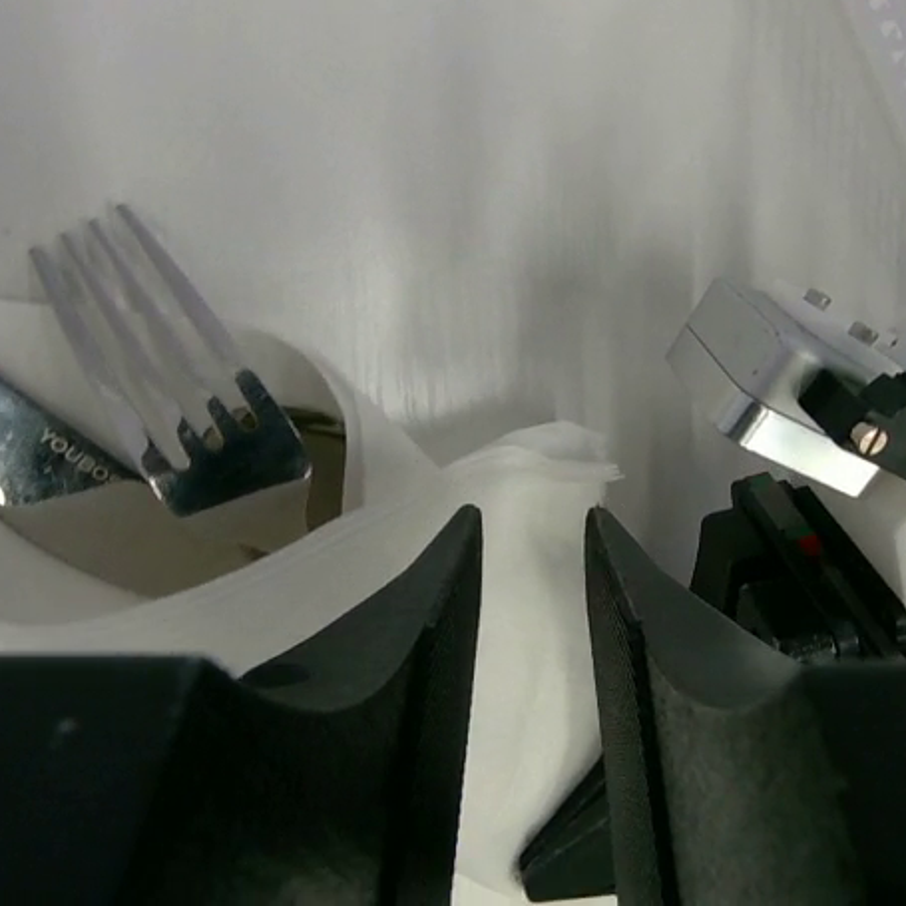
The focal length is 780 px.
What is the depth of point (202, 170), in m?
0.157
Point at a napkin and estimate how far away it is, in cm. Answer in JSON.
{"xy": [534, 482], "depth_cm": 21.0}
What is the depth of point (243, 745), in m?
0.036
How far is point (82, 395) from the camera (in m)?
0.150
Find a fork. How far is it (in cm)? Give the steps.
Position in the image: (202, 429)
Edges: (64, 236), (286, 545)
Span in the image = √((286 - 64)² + (545 - 236)²) = 380 px
True span ≈ 7.3 cm
Distance = focal length × true span / span in the image = 780 × 7.3 / 380 = 15.0 cm
